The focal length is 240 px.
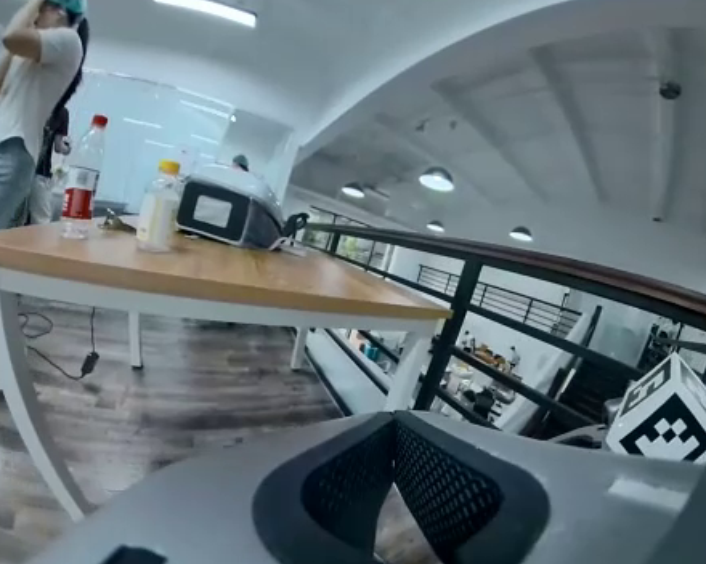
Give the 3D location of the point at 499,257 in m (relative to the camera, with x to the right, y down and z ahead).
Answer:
(0.482, -0.087, 0.709)

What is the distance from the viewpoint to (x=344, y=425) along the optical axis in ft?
0.308

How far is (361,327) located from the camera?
1.698 ft

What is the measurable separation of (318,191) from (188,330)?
213.67 inches

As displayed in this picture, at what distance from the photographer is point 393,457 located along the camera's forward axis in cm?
9.5

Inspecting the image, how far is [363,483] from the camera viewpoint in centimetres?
8.0

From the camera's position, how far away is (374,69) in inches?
72.50

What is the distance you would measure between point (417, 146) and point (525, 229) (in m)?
2.962

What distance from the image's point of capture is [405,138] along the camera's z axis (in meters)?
4.497

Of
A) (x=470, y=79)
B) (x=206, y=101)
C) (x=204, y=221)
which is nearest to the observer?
(x=204, y=221)

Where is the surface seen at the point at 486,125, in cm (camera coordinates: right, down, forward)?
(213.4, -266.3, 326.0)

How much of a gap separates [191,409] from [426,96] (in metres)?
4.482

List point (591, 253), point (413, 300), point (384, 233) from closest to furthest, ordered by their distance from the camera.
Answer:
point (413, 300)
point (384, 233)
point (591, 253)

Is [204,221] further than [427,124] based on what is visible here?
No

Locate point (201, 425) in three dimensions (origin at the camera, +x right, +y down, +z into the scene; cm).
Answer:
(-66.2, 59.4, 87.8)

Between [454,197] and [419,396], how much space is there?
6.643 meters

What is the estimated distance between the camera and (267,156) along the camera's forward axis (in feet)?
12.162

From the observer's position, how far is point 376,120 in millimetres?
4233

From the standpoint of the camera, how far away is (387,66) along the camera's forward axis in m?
1.625

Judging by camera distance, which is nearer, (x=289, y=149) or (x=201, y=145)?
(x=201, y=145)

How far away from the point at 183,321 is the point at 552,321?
678.4cm

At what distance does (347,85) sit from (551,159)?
12.308 feet

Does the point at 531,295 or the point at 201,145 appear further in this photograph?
the point at 531,295
